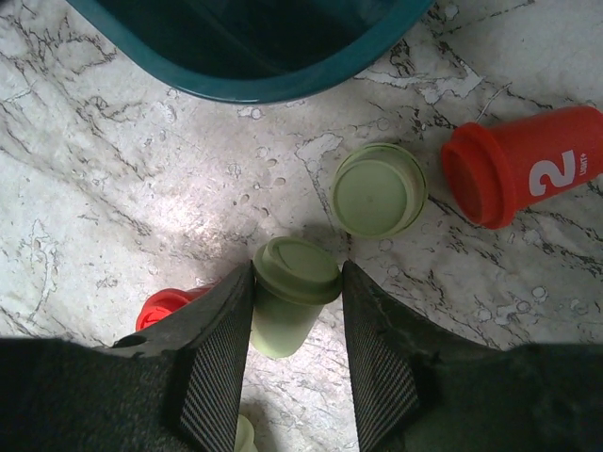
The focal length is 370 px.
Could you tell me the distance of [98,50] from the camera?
164mm

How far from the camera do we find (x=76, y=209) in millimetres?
185

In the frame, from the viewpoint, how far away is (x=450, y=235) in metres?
0.15

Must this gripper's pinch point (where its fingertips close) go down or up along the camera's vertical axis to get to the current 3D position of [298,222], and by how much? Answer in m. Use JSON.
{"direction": "up", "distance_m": 0.020}

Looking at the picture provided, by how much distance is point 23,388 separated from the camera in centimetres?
3.2

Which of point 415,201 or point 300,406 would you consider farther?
point 300,406

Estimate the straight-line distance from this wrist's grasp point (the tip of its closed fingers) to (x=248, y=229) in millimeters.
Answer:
31

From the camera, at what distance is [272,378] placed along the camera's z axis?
18.1 cm

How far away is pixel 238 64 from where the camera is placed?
140 millimetres

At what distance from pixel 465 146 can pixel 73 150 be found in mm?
175

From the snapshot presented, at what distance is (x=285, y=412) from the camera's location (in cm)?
18.3

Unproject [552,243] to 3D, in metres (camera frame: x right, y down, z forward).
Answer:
(0.095, 0.006, 0.140)

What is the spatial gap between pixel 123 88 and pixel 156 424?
0.513 ft

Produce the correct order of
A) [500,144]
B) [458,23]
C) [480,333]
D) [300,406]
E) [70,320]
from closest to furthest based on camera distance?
1. [500,144]
2. [458,23]
3. [480,333]
4. [300,406]
5. [70,320]

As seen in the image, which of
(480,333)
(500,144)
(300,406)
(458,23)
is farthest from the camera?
(300,406)

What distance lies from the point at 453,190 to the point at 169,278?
13.5cm

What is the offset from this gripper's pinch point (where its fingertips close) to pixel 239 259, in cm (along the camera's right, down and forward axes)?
(-2.4, -0.4, 2.2)

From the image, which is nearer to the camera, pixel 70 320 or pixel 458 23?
pixel 458 23

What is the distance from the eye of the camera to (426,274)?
6.04 inches

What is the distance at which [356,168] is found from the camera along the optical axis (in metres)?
0.11

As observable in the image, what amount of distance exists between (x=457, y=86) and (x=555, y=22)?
0.04 meters

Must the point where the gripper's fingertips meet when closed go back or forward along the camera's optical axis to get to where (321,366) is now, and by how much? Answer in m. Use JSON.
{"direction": "forward", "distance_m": 0.024}

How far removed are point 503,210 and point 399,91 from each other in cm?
6.0

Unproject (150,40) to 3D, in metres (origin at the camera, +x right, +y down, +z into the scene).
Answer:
(-0.040, -0.049, 0.096)

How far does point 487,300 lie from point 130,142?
171 mm

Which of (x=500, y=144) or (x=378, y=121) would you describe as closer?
(x=500, y=144)

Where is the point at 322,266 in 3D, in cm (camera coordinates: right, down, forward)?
(0.7, 1.4, 13.7)
